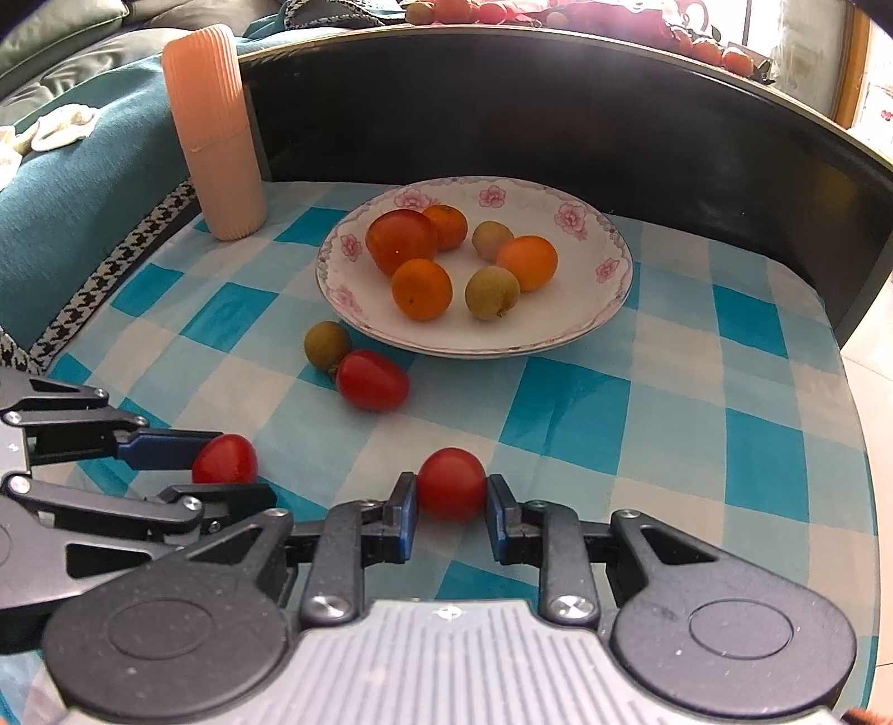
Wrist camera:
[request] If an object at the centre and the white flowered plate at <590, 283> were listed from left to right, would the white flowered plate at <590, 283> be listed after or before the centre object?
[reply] after
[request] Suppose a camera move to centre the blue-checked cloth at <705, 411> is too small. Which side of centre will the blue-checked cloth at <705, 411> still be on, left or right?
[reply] right
